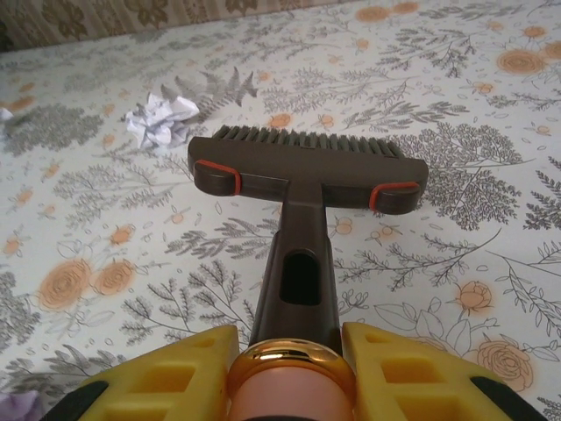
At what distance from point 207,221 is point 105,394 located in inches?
8.53

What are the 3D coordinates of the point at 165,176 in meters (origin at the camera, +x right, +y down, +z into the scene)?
(-0.107, -0.031, 0.312)

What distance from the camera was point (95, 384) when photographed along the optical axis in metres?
0.064

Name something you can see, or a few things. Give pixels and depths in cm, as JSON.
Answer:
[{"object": "brush", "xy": [307, 171], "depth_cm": 17.9}]

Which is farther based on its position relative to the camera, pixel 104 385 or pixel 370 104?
pixel 370 104

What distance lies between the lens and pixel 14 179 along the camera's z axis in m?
0.347

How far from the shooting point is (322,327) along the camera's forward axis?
85mm

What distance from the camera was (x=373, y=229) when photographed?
0.245m

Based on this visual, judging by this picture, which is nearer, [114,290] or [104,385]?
[104,385]

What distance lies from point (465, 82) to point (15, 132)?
494 mm

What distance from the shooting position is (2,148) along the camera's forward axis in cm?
38.3

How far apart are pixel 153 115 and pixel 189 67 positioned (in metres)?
0.131

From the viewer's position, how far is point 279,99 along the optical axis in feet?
1.148

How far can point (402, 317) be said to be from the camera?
0.676 ft

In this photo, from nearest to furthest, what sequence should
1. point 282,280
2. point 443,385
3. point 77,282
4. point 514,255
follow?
point 443,385, point 282,280, point 514,255, point 77,282

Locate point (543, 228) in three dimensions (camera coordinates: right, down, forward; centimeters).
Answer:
(17.2, 1.2, 22.3)

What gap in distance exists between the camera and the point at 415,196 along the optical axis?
17.9 centimetres

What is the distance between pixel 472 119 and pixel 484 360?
0.197 meters
